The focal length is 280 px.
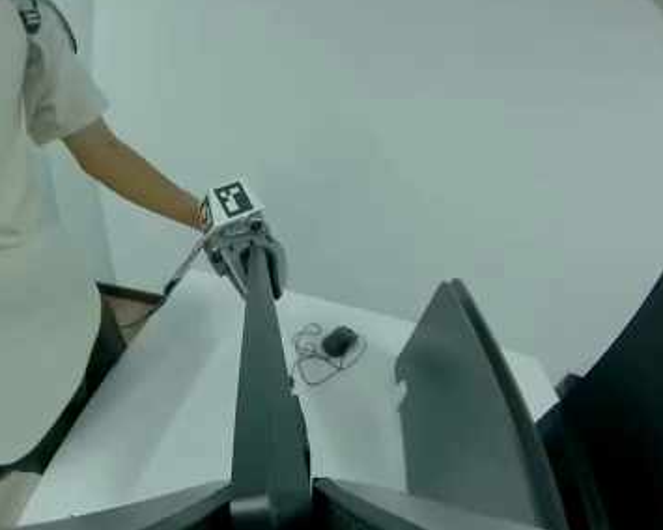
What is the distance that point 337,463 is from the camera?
39.7cm

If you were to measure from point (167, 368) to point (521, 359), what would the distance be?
1.055 metres

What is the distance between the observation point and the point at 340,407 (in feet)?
1.645

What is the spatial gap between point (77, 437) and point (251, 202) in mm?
486

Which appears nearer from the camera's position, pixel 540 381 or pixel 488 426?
pixel 488 426

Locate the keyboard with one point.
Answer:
[260, 404]

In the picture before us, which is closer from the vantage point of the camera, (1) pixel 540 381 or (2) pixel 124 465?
(2) pixel 124 465

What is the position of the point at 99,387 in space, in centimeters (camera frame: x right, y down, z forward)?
(-42.9, 20.6, 38.4)

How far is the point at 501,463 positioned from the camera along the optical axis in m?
0.238

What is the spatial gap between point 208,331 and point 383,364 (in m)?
0.420

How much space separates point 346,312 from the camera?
78.8 cm

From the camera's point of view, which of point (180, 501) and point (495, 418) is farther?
point (495, 418)

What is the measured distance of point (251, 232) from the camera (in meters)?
0.445

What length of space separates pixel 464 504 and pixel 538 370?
0.785 metres

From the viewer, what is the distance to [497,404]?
28.4cm

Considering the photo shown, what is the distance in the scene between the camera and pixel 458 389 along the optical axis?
0.370 meters

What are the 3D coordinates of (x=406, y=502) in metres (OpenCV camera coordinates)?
(0.026, 0.071, 0.067)

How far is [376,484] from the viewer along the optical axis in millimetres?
379
